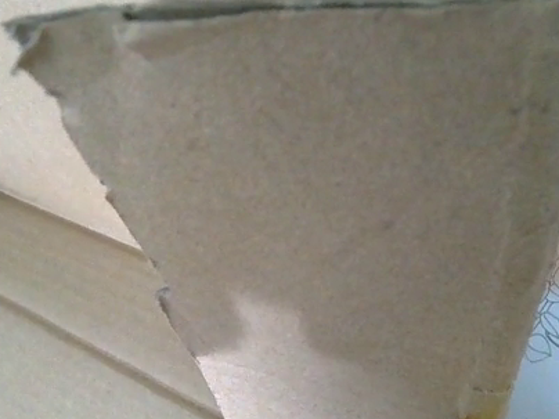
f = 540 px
**Estimate how far the surface at (296, 249) lies from the surface at (129, 288) in the physical scene.**
~18 cm

**How far is the surface at (29, 315) located from the surface at (180, 130)?**
~22 cm

**Report the depth value at the surface at (296, 249).**
~7 cm

**Say how far the surface at (97, 268) is from the surface at (310, 403).**
~17 cm

**Can you tell how far the surface at (464, 241) is from the camera?**
~6 cm

**Which is more close to camera, the surface at (310, 403) or the surface at (129, 288)?**
The surface at (310, 403)

**Between the surface at (97, 268) and the surface at (180, 130), which is nearer the lens?**
The surface at (180, 130)

